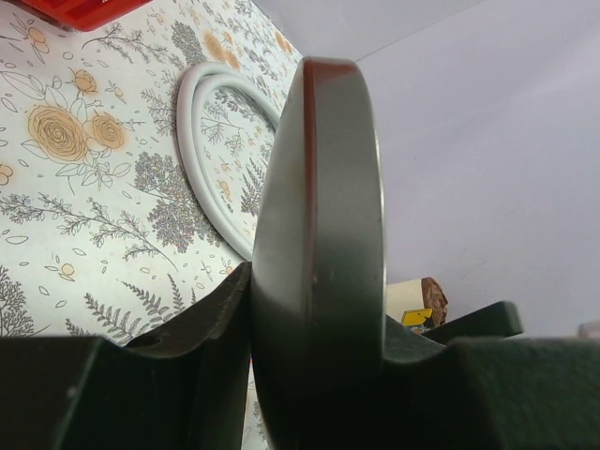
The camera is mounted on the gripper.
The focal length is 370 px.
What's the depth to point (196, 341)?
About 0.073 m from the camera.
Which sits in front relative to the camera, point (464, 39) or point (219, 334)?
It looks like point (219, 334) is nearer.
Which is nearer in depth, point (37, 322) or point (487, 195)?
Pretty sure it's point (37, 322).
Looking at this photo, what's the depth of point (140, 195)?
0.291 m, roughly.
Guess how far point (171, 120) is from the lens.
The camera is 0.352 m from point (171, 120).
What's the as-the-crow-flies distance from point (196, 341) to point (171, 120)?
Estimated: 0.321 m.
